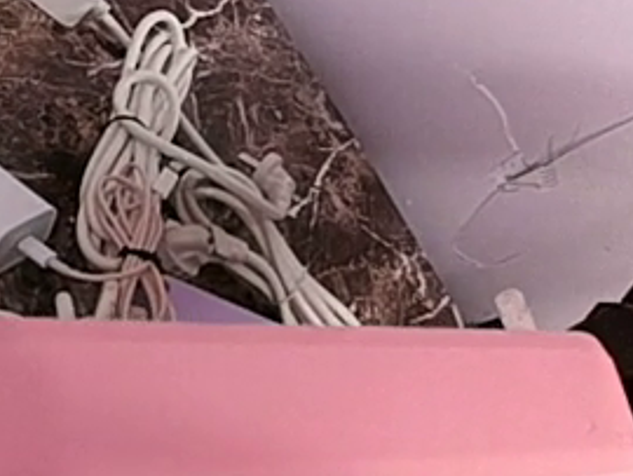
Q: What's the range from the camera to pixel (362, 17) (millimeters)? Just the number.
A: 759
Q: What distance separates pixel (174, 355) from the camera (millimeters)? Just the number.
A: 114
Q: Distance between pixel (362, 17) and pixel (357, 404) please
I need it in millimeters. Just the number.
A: 683
